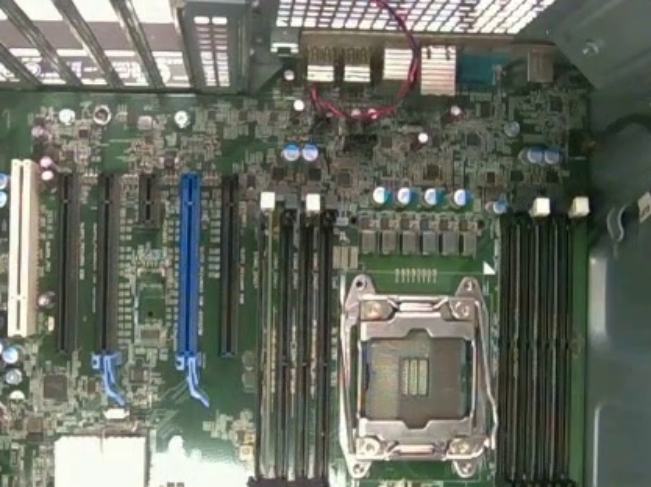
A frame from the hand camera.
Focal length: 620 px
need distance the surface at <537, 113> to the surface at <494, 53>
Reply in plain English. 4.4 cm or so.
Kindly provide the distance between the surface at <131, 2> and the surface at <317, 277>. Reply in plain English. 16.0 cm
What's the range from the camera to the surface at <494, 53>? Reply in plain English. It's roughly 31.9 cm from the lens.
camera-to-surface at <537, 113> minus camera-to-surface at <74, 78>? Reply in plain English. Estimated 4.9 cm.
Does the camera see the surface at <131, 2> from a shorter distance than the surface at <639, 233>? yep
